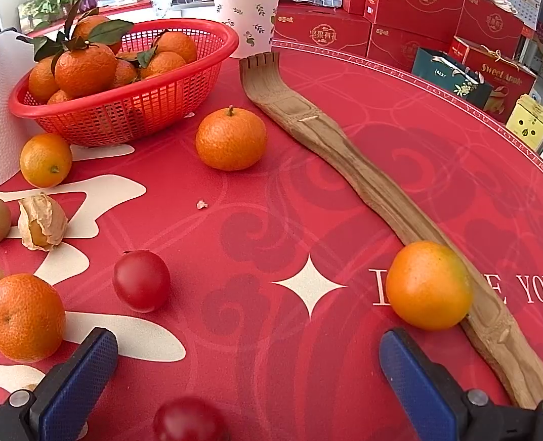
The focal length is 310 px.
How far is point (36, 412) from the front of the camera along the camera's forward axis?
0.165 ft

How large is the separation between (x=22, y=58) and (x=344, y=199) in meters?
0.26

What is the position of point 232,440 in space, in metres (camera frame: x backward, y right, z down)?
(-0.087, -0.012, 0.076)

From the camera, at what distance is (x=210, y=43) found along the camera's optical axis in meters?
0.23

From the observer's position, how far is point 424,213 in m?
0.15

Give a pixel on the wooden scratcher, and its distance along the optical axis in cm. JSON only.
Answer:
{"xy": [357, 181], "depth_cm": 16.3}

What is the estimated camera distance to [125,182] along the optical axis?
0.16 meters

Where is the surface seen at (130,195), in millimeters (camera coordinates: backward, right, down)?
(-156, -76, -14)

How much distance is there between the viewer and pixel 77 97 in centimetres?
15.8

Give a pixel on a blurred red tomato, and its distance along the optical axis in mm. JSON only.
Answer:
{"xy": [190, 430], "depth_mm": 75}

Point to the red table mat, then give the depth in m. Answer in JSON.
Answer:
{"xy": [306, 211], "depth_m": 0.156}

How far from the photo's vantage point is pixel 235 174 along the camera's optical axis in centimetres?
17.0

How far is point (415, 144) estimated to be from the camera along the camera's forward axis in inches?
8.07

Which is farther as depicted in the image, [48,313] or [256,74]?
[256,74]

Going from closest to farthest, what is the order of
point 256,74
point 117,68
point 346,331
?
point 346,331 < point 117,68 < point 256,74

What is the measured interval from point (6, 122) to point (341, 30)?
126.2cm

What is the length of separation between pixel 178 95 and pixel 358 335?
0.515 ft

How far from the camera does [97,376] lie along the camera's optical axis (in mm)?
84

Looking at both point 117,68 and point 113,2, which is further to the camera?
point 113,2

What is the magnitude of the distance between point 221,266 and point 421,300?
83mm
